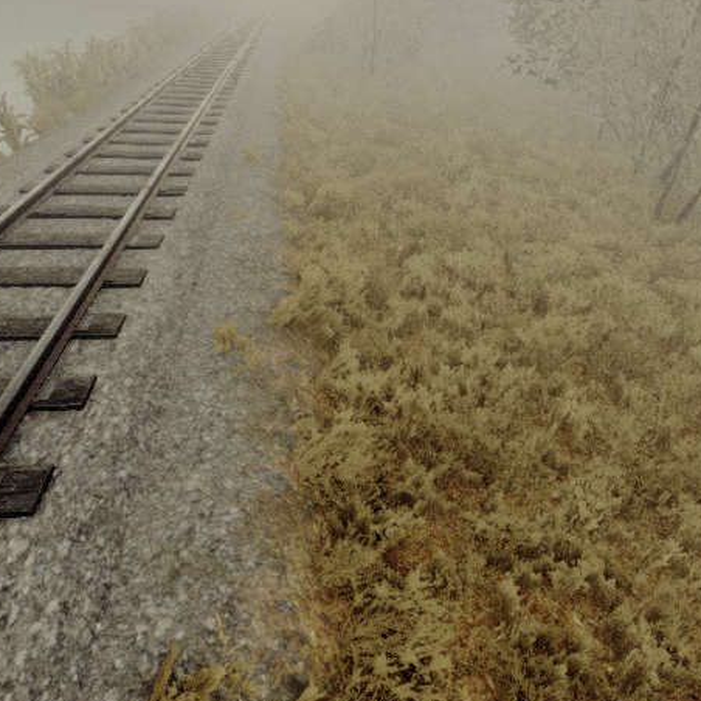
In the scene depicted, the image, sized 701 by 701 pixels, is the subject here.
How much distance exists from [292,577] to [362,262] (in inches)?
177

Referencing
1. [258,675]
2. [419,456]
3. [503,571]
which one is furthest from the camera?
[419,456]

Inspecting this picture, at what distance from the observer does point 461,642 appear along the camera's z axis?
3.54 meters

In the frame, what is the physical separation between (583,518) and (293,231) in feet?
18.5

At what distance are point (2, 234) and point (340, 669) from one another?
6460 mm

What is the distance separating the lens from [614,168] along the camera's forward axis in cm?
1250

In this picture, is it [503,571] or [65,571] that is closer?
[65,571]

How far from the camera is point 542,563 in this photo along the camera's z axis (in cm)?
378

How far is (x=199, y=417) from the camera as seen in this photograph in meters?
4.30

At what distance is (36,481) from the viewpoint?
3.45m

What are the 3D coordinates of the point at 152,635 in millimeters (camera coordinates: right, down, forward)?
(-1138, 1626, 2931)

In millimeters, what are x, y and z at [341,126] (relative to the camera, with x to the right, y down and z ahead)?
(-238, -6124, 13213)

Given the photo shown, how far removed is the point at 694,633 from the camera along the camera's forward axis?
3.45 metres

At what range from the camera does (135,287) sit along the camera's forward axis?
5.64 m

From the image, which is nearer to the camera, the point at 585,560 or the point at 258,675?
the point at 258,675

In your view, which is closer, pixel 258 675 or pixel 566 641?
pixel 258 675

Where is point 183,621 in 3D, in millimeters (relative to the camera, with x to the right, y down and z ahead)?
(-984, 1585, 3002)

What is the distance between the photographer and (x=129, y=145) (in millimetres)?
10142

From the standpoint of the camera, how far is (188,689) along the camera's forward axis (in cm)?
270

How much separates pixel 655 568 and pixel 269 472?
3.19m

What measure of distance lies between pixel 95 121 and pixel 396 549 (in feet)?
40.9

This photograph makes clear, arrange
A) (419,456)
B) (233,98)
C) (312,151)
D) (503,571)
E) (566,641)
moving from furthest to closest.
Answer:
(233,98), (312,151), (419,456), (503,571), (566,641)
